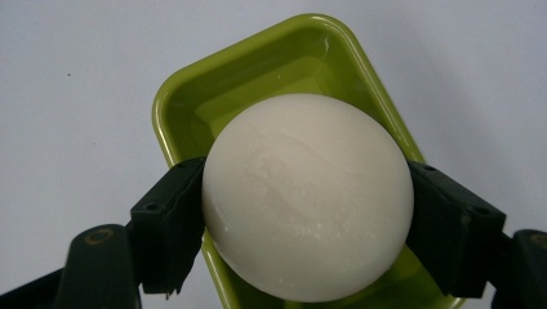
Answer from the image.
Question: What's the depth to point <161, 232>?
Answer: 6.3cm

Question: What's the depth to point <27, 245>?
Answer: 15.1cm

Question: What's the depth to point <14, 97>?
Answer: 16.6cm

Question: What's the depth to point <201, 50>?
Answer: 16.0cm

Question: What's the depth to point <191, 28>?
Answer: 16.2cm

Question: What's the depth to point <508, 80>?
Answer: 14.2cm

